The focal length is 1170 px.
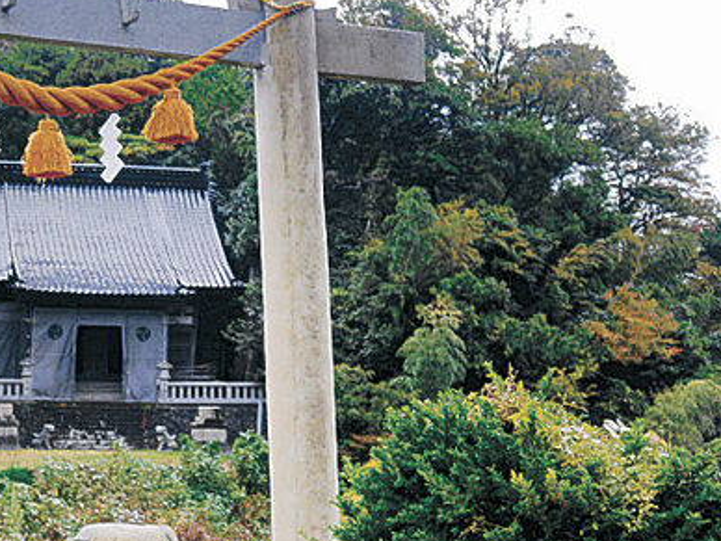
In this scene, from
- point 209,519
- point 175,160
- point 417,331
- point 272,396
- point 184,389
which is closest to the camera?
point 272,396

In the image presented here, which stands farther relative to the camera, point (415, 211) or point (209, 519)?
point (415, 211)

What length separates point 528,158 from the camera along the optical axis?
65.3 feet

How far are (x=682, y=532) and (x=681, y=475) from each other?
223 mm

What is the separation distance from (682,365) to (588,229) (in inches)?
101

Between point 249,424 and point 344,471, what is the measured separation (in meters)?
15.3

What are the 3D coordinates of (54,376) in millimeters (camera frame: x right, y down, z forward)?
(-5774, 2013, 21536)

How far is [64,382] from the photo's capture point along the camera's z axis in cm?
2159

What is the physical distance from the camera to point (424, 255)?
1609 cm

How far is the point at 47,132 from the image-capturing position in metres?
5.74

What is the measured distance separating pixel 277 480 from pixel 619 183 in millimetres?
20210

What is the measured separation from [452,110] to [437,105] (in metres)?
0.32

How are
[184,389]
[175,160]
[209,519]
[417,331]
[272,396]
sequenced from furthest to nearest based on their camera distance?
[175,160], [184,389], [417,331], [209,519], [272,396]

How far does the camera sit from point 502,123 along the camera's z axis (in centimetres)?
2001

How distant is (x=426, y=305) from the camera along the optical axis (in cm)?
1554

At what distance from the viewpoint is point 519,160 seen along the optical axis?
20.0 m

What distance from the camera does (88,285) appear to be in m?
21.6

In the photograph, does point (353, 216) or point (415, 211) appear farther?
point (353, 216)

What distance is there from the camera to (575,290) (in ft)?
56.3

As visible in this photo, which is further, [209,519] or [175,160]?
[175,160]

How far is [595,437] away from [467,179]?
50.5 feet

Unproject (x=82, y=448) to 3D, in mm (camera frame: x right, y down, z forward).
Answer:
(-4731, 3055, 19481)

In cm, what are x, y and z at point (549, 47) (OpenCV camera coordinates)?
(380, -457, 2467)
